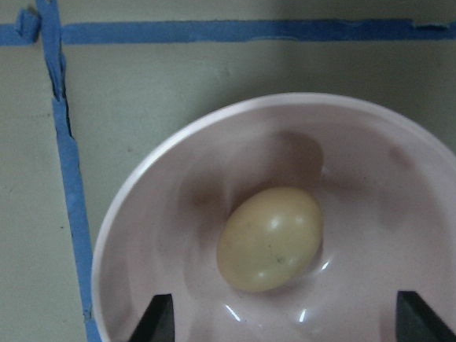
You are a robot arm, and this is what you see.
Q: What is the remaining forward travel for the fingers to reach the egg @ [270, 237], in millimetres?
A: ~8 millimetres
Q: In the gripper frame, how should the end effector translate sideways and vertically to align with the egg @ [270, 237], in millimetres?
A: left 5 millimetres and up 27 millimetres
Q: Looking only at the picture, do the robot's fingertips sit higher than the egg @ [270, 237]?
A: no
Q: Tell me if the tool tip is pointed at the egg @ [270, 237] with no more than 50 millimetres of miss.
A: yes
